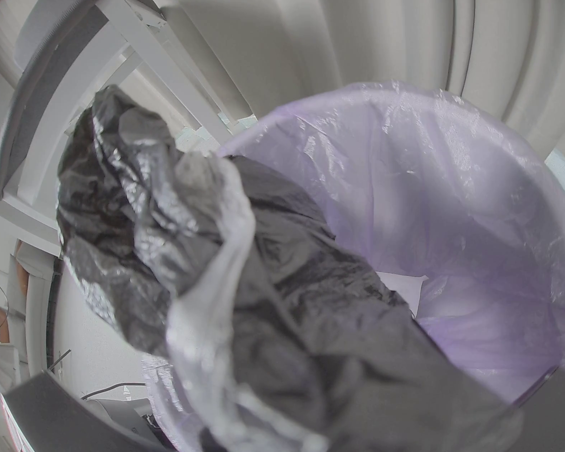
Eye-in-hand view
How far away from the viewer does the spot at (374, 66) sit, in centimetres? 24.6 cm
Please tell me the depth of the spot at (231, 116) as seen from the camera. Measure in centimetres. 55.5 cm
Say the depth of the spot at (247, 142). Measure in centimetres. 11.2 cm
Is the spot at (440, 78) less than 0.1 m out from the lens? no
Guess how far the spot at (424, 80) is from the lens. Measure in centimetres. 18.2 cm
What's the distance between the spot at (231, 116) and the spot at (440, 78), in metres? 0.576 m
